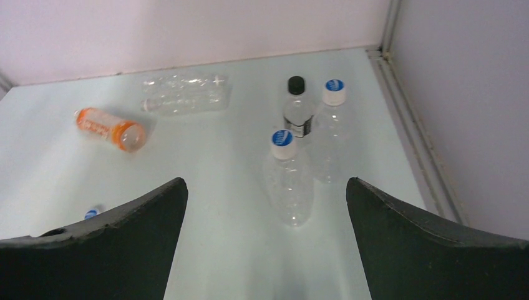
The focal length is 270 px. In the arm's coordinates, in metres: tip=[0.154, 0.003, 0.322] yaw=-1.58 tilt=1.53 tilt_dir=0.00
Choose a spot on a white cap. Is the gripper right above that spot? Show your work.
White cap: pixel (335, 87)
Where the gripper would land: (296, 289)
Gap right in the picture: about 0.074 m
Gap up in the picture: about 0.197 m
Picture right, in the arm's axes = (cos(yaw), sin(yaw)) = (cos(-1.58), sin(-1.58)) = (-0.009, -1.000)
Picture up, in the arm's axes = (-sin(yaw), cos(yaw)) = (1.000, -0.009)
Move = gap right * picture right + gap up * picture up = 0.074 * (-0.009, -1.000) + 0.197 * (1.000, -0.009) = (0.196, -0.076) m
New position = tip + move = (0.154, 0.003) + (0.196, -0.076) = (0.350, -0.073) m
Length of the move = sqrt(0.196^2 + (-0.076)^2) = 0.210 m
Lined up (within 0.02 m)? 0.210 >= 0.02, so no
